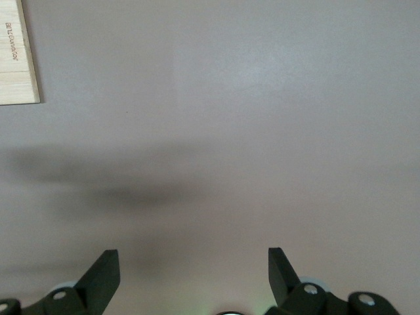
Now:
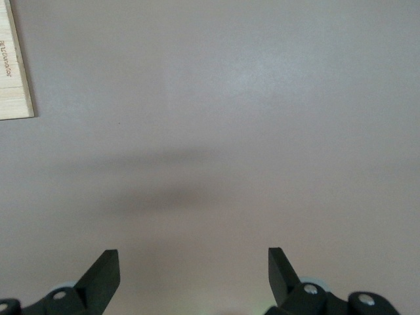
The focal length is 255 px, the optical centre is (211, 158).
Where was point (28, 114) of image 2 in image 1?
[34, 100]
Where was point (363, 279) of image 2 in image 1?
[365, 276]
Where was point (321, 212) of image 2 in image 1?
[327, 208]
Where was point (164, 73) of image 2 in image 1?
[174, 62]
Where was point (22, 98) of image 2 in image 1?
[28, 83]
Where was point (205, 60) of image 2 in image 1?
[217, 50]
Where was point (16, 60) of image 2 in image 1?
[23, 44]
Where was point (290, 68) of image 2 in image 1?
[302, 62]
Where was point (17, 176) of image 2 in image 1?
[21, 163]
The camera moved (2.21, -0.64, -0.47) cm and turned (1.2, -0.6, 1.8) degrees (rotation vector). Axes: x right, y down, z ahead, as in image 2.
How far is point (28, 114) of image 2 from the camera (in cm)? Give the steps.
Same point in image 1: (34, 100)
Lens distortion: small
Corrected for the turn = (34, 100) rotated by (-1.2, 0.6, -1.8) degrees = (37, 111)
Disparity in x = 37 - 28 = 9 px, too small to triangulate
Depth ≈ 53.8 cm
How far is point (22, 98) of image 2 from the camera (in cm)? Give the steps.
Same point in image 1: (28, 83)
Lens distortion: small
Corrected for the turn = (28, 83) rotated by (-1.2, 0.6, -1.8) degrees = (31, 95)
Disparity in x = 31 - 22 = 9 px, too small to triangulate
Depth ≈ 52.9 cm
